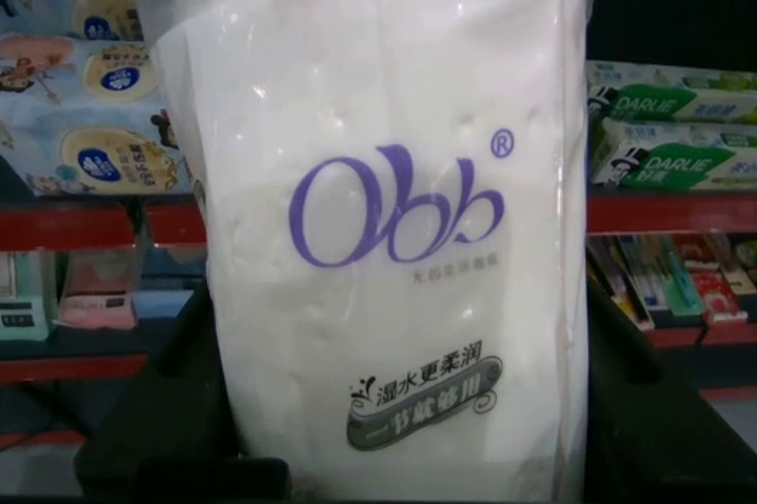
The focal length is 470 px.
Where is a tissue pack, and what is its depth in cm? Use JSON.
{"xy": [57, 97], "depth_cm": 30.0}
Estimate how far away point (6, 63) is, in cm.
31.2
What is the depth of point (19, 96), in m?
0.298
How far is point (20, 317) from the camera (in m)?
0.711
